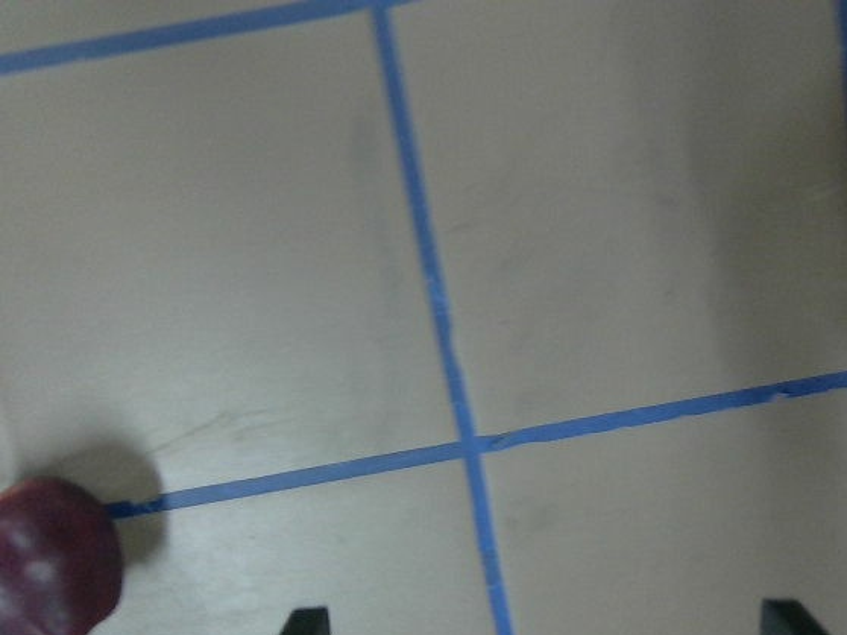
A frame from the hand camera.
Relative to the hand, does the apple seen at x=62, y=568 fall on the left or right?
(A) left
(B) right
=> A
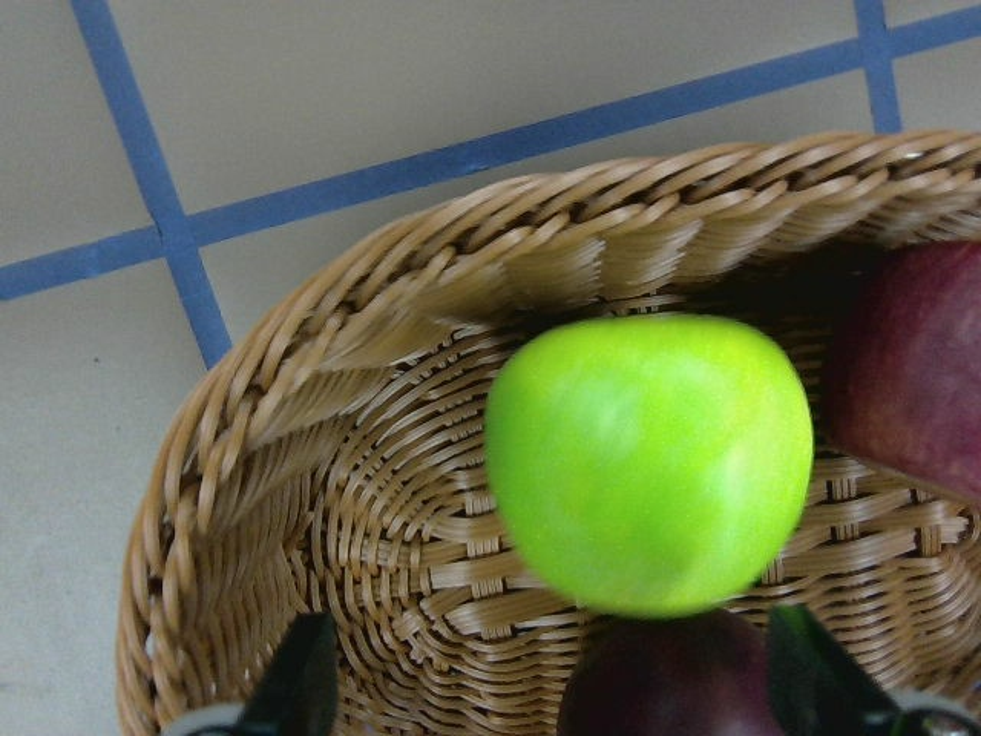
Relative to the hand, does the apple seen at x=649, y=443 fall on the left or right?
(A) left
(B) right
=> B
